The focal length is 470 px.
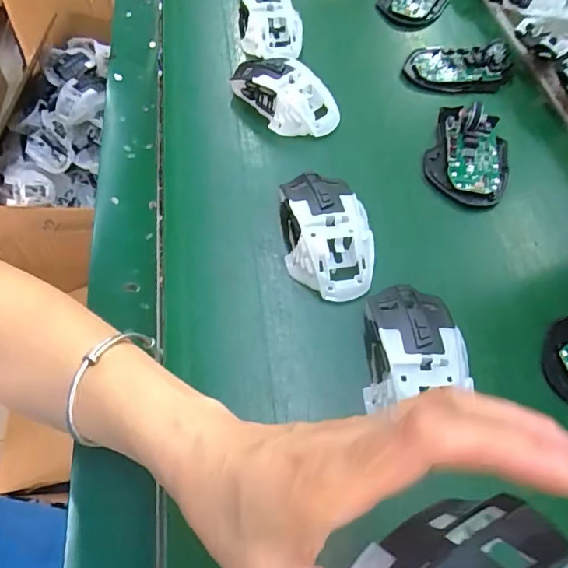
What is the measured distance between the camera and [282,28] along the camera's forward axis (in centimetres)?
50.1

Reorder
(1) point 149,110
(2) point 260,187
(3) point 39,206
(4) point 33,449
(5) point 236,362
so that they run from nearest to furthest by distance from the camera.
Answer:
(5) point 236,362 < (2) point 260,187 < (1) point 149,110 < (4) point 33,449 < (3) point 39,206

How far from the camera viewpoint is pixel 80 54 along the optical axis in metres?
0.86

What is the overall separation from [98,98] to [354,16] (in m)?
0.49

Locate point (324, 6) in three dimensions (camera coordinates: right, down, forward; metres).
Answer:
(0.049, -0.337, 0.570)

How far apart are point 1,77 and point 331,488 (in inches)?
67.95

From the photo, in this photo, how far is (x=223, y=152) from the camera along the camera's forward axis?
1.419ft

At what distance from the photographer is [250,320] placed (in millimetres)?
339

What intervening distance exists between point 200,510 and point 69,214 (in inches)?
29.49

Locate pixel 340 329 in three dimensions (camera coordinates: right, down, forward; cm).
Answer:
(4.0, 3.2, 33.3)

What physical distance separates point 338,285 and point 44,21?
90.0 centimetres

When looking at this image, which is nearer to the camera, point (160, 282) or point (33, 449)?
point (160, 282)

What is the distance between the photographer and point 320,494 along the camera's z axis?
154mm

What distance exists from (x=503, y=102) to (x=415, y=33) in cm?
12.8

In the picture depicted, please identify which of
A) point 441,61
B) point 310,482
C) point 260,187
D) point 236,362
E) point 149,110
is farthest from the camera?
point 441,61

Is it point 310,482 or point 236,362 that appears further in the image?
point 236,362

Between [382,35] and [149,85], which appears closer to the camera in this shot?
[149,85]

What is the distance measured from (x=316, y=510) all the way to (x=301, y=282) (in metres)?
0.22

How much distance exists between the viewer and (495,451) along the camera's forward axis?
133 mm

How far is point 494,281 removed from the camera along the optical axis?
53.1cm

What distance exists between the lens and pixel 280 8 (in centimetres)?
49.4

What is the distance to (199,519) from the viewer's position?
190 mm

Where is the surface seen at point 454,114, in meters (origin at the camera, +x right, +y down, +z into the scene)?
(0.160, -0.158, 0.438)
